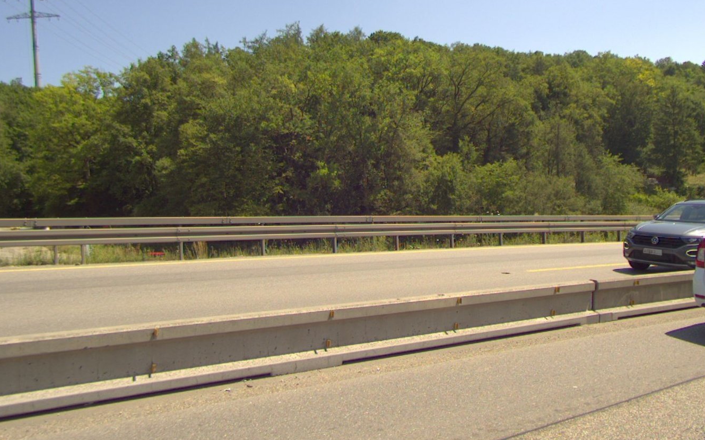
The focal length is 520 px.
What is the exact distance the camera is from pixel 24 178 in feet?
255

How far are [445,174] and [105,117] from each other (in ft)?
164

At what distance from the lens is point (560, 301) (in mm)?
6430

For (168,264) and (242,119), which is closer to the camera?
(168,264)

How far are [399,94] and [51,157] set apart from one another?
54.1 metres

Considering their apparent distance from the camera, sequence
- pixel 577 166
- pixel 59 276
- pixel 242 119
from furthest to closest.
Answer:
pixel 577 166 → pixel 242 119 → pixel 59 276

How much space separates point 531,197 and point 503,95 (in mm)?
18024

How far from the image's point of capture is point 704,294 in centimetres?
557

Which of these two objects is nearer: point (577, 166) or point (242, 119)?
point (242, 119)

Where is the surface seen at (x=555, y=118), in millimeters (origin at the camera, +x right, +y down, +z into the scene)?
(30576, -14691, 78190)

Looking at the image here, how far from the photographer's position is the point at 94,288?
761cm

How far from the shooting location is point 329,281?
28.3 ft

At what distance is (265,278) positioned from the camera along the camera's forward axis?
8913 mm

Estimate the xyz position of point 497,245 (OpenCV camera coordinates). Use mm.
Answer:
(4103, 687, 14790)

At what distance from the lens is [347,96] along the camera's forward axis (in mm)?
67066

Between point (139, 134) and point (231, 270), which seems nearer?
point (231, 270)

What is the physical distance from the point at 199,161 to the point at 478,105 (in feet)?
128

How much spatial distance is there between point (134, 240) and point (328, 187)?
55273mm

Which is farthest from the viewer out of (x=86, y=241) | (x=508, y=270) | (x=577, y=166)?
(x=577, y=166)

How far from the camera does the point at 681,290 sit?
5.72 m

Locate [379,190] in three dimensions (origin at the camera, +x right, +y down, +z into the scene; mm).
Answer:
(3285, -3440, 63101)

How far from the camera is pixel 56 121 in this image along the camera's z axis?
75.4 metres

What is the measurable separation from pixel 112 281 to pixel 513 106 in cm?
7084
